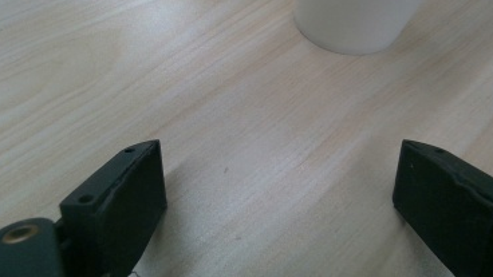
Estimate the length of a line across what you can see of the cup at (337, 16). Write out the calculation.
Real size ≈ 5.1 cm
Opposite edges: (295, 16), (411, 16)
Size in the image = 411 - 295 = 116 px
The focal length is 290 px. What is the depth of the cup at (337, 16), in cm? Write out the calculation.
Depth = focal length * real size / size in the image = 290 * 5.1 / 116 = 12.8 cm
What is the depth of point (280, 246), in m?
0.095
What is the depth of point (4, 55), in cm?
13.7
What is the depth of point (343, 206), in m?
0.101
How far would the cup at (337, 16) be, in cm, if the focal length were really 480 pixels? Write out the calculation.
Depth = focal length * real size / size in the image = 480 * 5.1 / 116 = 21.1 cm
